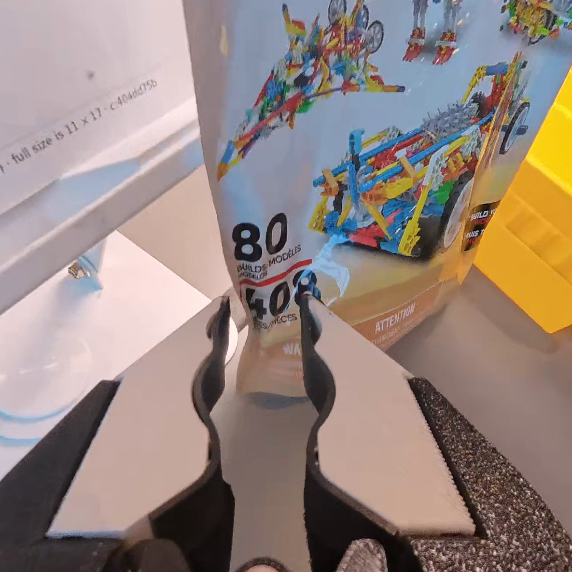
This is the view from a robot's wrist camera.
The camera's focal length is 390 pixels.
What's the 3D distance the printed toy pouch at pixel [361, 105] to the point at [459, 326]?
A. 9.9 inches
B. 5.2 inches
A
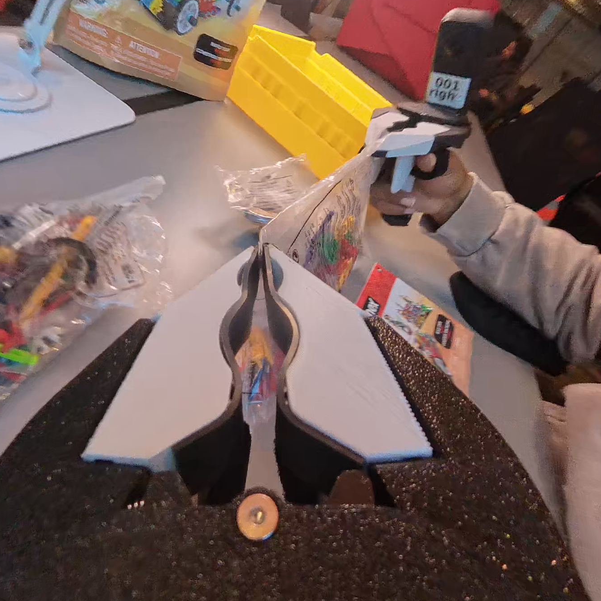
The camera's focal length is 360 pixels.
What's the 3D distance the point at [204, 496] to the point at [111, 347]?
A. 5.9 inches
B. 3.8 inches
A
